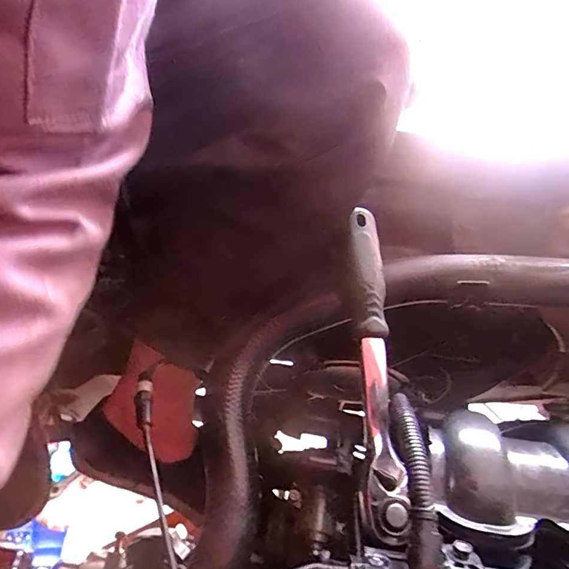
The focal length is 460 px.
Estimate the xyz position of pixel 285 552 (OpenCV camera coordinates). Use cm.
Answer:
(0.1, 22.9, 39.5)

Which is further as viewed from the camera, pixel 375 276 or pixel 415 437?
pixel 375 276

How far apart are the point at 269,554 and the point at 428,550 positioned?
179 mm

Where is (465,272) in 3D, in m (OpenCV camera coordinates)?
(0.150, -0.010, 0.383)

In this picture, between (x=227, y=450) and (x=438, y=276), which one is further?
(x=438, y=276)

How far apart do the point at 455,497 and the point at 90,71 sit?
13.35 inches

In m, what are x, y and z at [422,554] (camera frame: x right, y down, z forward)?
(0.080, 0.156, 0.268)

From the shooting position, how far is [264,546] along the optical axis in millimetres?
400

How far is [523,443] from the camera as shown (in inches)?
14.14

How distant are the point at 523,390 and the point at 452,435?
39.0cm

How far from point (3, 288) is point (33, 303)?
0.016 m

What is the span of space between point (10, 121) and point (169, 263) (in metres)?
0.268

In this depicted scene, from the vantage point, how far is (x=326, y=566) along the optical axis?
0.286m

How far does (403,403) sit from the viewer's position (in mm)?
346

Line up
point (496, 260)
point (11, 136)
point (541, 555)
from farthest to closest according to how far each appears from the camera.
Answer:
point (496, 260) → point (541, 555) → point (11, 136)

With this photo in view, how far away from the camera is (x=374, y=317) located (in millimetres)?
355

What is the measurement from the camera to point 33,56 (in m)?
0.163

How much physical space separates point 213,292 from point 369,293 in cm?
15.1

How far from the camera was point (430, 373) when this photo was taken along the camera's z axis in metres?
0.551

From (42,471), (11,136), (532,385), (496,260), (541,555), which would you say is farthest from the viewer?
(532,385)

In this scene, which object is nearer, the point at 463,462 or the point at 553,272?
the point at 463,462

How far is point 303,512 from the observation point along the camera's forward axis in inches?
14.64

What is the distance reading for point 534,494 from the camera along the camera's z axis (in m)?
0.323
